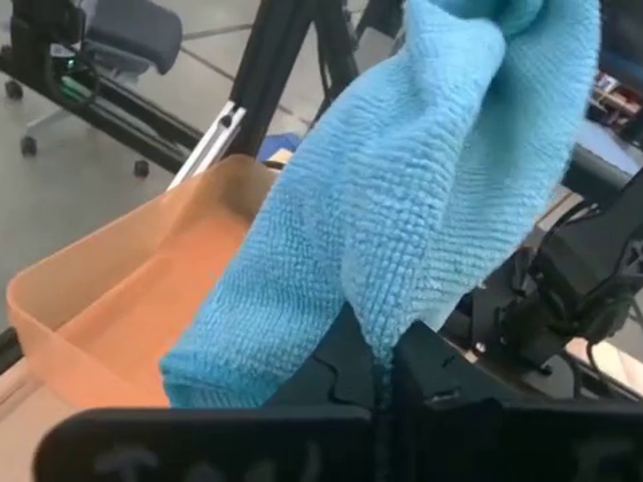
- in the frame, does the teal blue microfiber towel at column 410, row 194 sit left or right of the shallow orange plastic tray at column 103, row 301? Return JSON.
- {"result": "right"}
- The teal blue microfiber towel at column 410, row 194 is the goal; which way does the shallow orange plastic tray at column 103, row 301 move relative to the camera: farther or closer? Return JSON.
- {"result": "closer"}
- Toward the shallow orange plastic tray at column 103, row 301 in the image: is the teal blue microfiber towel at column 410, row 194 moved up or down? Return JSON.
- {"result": "down"}
